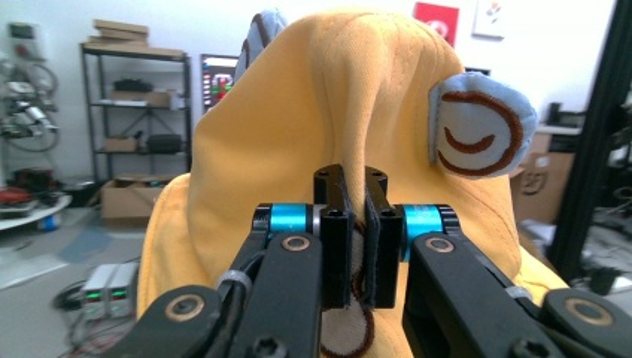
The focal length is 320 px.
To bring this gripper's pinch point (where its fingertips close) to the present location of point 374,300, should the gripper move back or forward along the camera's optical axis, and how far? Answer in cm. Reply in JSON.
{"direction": "back", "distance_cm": 2.5}

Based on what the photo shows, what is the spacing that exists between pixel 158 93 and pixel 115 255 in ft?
4.389

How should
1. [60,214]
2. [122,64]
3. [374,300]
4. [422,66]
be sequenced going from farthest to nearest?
1. [122,64]
2. [60,214]
3. [422,66]
4. [374,300]

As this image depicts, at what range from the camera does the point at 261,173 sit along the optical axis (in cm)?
15.3

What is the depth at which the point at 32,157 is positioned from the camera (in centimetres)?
258.3

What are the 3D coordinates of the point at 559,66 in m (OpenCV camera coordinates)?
(2.498, -1.157, 3.291)

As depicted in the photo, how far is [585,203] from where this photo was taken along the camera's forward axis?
1370 mm

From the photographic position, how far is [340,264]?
84 millimetres

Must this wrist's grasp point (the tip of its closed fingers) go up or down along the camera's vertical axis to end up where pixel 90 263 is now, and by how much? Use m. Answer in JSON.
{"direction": "down", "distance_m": 0.468}

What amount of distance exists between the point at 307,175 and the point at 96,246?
2.326 meters

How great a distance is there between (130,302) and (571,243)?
1.942 m

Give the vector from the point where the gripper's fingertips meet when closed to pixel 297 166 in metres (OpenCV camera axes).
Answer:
(-0.018, -0.013, 0.037)

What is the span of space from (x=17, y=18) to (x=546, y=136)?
4.519 m

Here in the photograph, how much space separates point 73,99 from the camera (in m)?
2.592

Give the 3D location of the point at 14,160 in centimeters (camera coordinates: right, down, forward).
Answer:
(-239.2, -14.9, 254.6)

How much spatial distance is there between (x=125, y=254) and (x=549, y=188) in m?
3.353

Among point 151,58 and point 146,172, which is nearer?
point 151,58

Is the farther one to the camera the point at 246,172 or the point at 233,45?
the point at 233,45

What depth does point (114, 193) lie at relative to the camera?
85.41 inches

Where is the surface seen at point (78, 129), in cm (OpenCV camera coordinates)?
(-195.8, -41.3, 264.3)

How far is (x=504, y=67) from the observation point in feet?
10.466

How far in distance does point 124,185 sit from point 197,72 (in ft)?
3.645

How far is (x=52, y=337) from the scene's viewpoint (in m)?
1.284

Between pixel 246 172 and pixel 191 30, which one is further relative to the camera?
pixel 191 30

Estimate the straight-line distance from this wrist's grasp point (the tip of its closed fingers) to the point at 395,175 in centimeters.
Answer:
5.0

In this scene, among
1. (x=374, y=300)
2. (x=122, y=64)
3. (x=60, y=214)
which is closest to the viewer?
(x=374, y=300)

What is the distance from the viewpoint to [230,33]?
2754 millimetres
